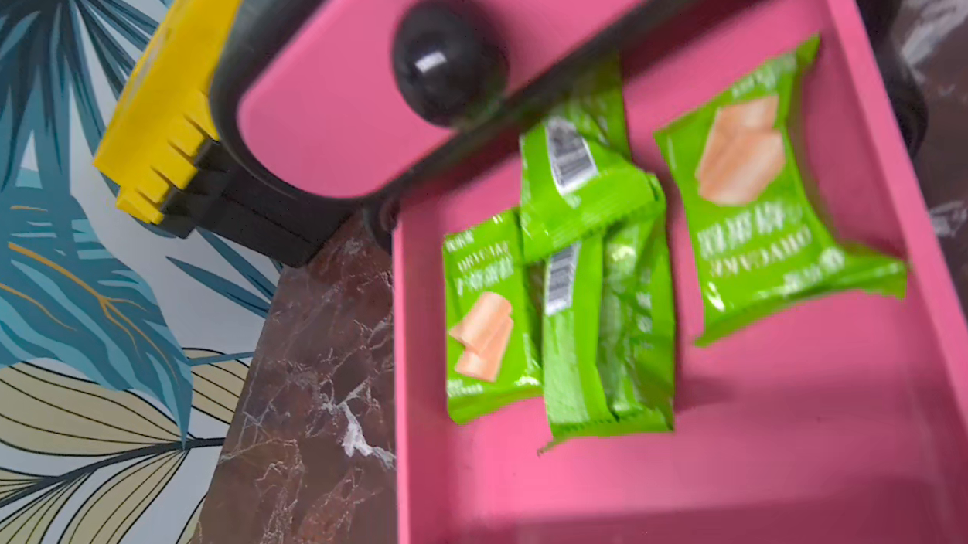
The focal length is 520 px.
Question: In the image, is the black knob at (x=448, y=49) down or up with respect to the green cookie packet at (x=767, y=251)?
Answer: Up.

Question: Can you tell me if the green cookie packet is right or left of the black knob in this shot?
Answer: Right.

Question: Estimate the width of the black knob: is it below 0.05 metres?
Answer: Yes.

